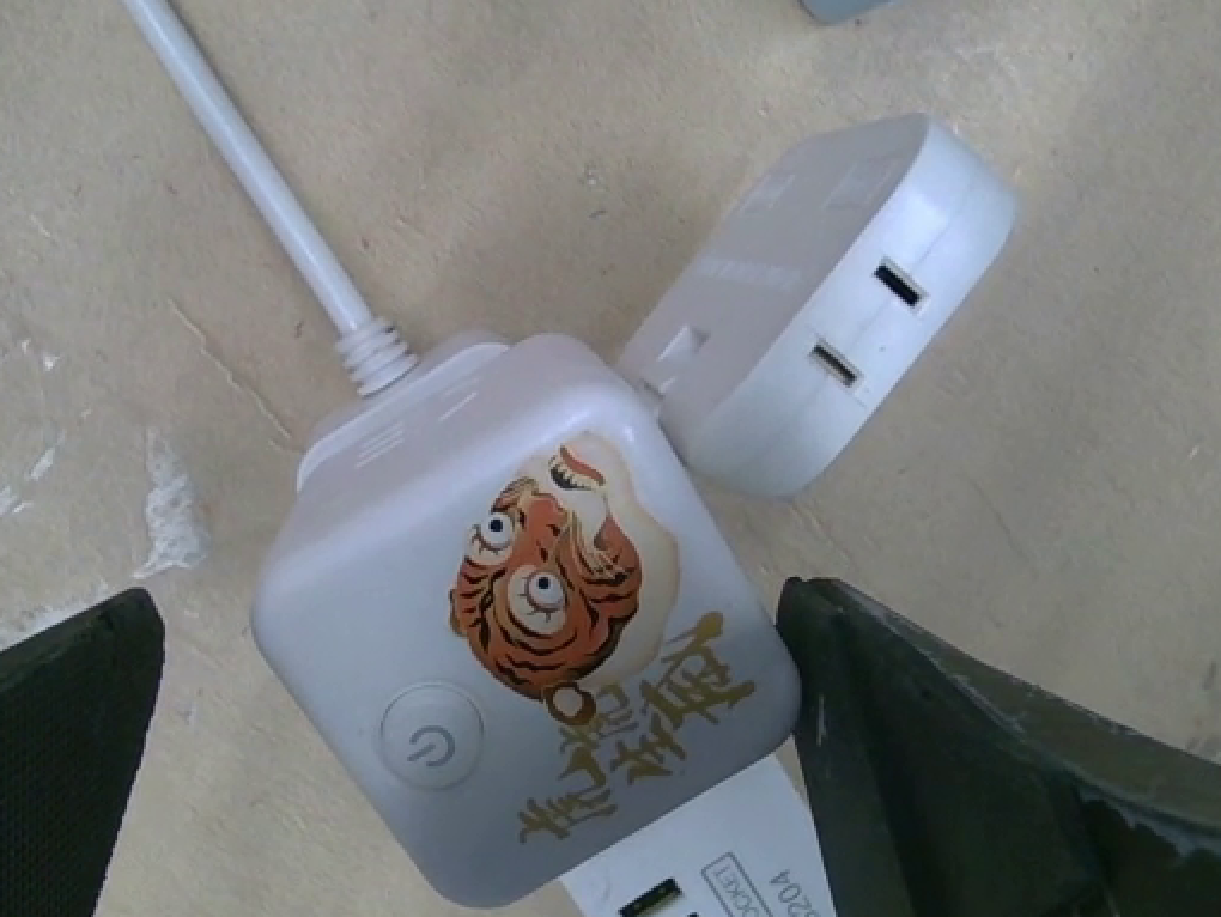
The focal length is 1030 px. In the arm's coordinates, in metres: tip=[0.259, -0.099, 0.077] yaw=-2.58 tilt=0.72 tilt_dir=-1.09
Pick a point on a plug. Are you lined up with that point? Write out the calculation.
Plug: pixel (520, 642)
Where the gripper would land if lowered straight down: (484, 598)
Gap right in the image ~ 0.003 m
Gap up in the image ~ 0.001 m
Image right, in the arm's axes = (cos(yaw), sin(yaw)) = (cos(-2.58), sin(-2.58)) = (-0.846, -0.533)
Image up, in the arm's axes = (-sin(yaw), cos(yaw)) = (0.533, -0.846)
Move = gap right * image right + gap up * image up = 0.003 * (-0.846, -0.533) + 0.001 * (0.533, -0.846) = (-0.002, -0.002) m
Target = tip + move = (0.259, -0.099) + (-0.002, -0.002) = (0.257, -0.101) m
Distance to move = sqrt((-0.002)**2 + (-0.002)**2) = 0.003 m
Lined up (within 0.02 m)? 0.003 < 0.02, so yes
